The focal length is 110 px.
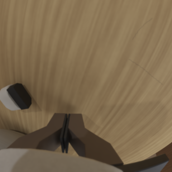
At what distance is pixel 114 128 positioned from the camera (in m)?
0.106

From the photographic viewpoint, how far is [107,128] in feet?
0.347

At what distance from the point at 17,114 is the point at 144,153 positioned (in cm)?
21.2

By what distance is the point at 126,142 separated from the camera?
0.399 feet

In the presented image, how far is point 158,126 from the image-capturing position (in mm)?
102

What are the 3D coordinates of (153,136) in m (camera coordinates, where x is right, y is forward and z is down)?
(0.090, 0.113, 0.066)

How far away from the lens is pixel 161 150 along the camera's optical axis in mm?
1257

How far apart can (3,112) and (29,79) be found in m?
0.086

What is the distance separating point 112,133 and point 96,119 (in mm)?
30

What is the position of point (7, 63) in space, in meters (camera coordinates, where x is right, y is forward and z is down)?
(-0.066, 0.074, -0.020)

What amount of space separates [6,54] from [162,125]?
17.4 centimetres

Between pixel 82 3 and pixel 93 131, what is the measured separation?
0.115m

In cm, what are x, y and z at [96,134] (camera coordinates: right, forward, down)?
(1.3, 11.4, 5.4)

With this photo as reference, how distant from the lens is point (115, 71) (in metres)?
0.071

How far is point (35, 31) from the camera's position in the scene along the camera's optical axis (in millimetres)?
59

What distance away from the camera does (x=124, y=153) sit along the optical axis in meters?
0.145

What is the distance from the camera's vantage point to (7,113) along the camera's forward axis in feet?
0.375
